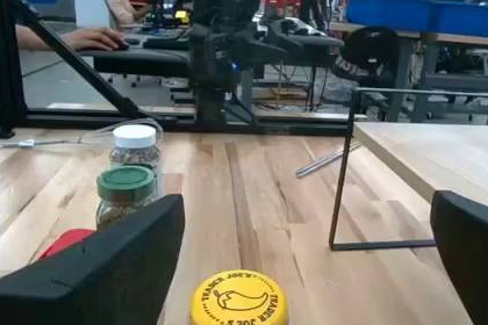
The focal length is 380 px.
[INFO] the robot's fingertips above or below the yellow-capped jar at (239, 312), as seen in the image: above
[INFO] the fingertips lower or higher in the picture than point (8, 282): higher
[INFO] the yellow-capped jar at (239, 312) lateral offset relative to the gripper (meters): left by 0.027
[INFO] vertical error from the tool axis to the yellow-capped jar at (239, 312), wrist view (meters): down by 0.083
